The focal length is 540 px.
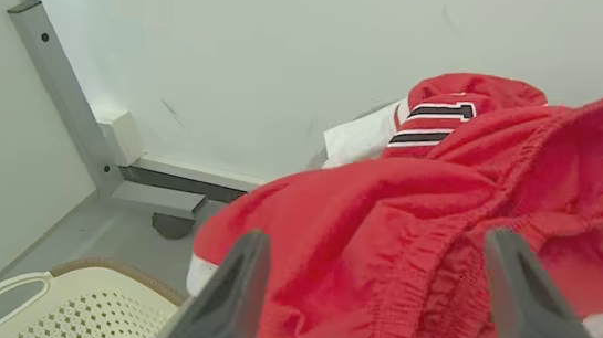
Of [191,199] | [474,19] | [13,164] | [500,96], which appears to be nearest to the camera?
[500,96]

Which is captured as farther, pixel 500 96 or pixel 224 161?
pixel 224 161

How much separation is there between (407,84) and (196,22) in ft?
1.042

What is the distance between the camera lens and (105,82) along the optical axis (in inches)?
37.39

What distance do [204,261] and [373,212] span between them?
0.116 meters

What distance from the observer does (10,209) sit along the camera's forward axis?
82.7cm

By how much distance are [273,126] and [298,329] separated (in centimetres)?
59.3

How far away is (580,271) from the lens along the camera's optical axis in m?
0.217

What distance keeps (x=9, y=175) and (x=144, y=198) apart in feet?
0.715

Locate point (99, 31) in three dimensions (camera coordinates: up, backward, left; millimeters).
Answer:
(212, -898, 312)

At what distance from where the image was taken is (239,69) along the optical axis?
0.789 metres

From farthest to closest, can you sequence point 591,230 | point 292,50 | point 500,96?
point 292,50 > point 500,96 > point 591,230

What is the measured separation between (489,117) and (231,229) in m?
0.155

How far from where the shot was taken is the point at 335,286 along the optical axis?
0.778 feet

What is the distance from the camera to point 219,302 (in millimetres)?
88

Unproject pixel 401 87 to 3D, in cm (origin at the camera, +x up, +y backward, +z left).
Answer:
(10.1, -66.9, -12.5)

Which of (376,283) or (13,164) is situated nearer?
(376,283)

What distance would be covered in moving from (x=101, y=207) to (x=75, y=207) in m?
0.073

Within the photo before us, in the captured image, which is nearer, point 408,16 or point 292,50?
point 408,16

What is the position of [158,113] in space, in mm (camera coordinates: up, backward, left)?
(89, -922, 230)

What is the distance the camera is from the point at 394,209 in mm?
238

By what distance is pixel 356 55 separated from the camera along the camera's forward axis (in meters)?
0.681

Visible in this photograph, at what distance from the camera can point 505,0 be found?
55.8cm
